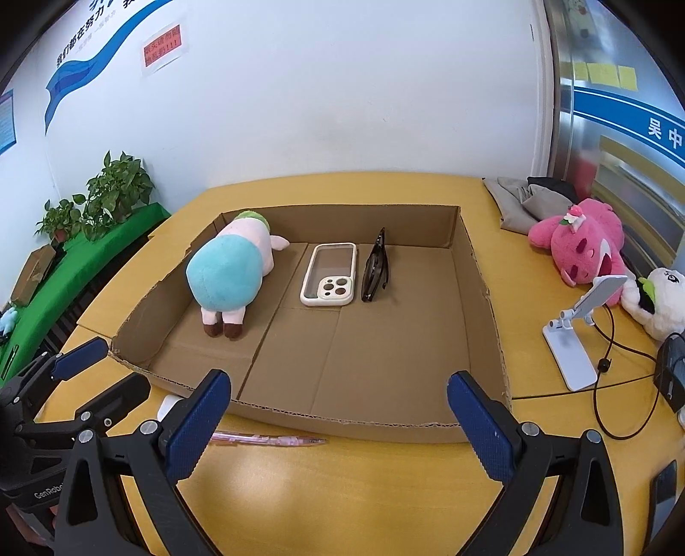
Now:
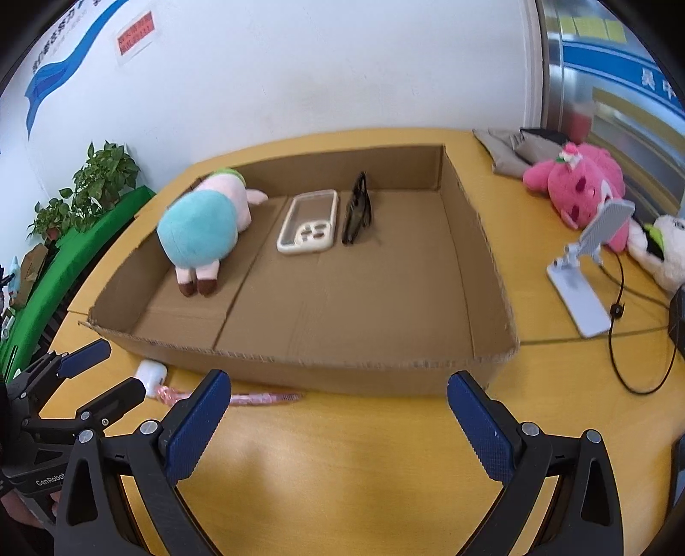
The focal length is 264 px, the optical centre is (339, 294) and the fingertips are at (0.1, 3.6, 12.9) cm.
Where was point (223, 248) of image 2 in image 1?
[250, 297]
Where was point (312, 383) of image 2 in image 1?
[334, 431]
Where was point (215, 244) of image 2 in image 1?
[244, 294]
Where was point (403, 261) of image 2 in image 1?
[416, 322]
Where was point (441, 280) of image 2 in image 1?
[449, 342]
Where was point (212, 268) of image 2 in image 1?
[238, 314]
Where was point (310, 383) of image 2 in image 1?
[332, 431]
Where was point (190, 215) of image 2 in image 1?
[222, 263]
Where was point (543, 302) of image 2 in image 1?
[536, 361]
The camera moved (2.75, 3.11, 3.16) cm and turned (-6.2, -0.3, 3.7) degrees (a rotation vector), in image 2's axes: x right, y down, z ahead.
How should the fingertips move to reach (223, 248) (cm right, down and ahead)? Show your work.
Same point in image 1: (250, 297)
Lens distortion: too large to triangulate
Depth by eye ≈ 30.2 cm
Right of the camera ≈ -14.4 cm
Down from the camera ≈ -5.7 cm
From the fingertips = (right, down, depth) − fingertips = (-14.4, -5.7, 30.2) − (0.1, 3.6, 12.9) = (-14.5, -9.3, 17.3) cm
Would the fingertips close on that exact spot? no
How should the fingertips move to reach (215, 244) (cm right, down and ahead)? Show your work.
Same point in image 1: (244, 294)
Lens distortion: too large to triangulate
Depth by eye ≈ 28.9 cm
Right of the camera ≈ -14.9 cm
Down from the camera ≈ -6.0 cm
From the fingertips = (right, down, depth) − fingertips = (-14.9, -6.0, 28.9) − (0.1, 3.6, 12.9) = (-15.0, -9.6, 16.0) cm
Would the fingertips close on that exact spot? no
